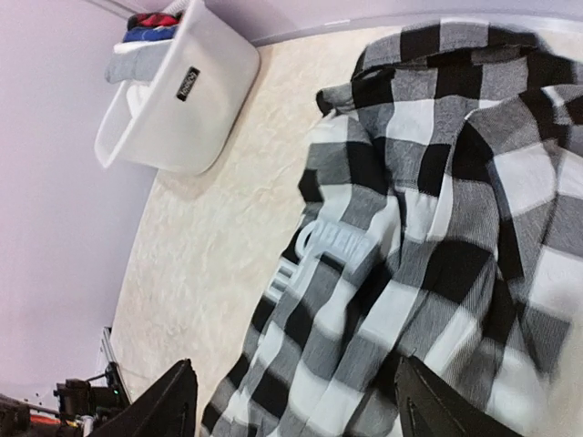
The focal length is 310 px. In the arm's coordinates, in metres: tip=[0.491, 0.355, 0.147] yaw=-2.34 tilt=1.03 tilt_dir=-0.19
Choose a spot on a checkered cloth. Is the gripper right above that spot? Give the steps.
Checkered cloth: pixel (434, 250)
Spot straight below the gripper: (413, 349)
Error right in the image ≈ 0.018 m
Error up in the image ≈ 0.058 m
Image right, in the arm's axes = (cos(yaw), sin(yaw)) = (cos(-2.34), sin(-2.34)) = (-0.696, -0.718)
Image up, in the arm's axes = (-sin(yaw), cos(yaw)) = (0.718, -0.696)
Move = error right · image right + error up · image up = 0.018 · (-0.696, -0.718) + 0.058 · (0.718, -0.696) = (0.029, -0.053) m
Goal = tip + move = (0.491, 0.355) + (0.029, -0.053) = (0.520, 0.302) m
Length of the move = √(0.029² + (-0.053)²) = 0.060 m
Lined up (within 0.02 m)? 0.060 ≥ 0.02, so no
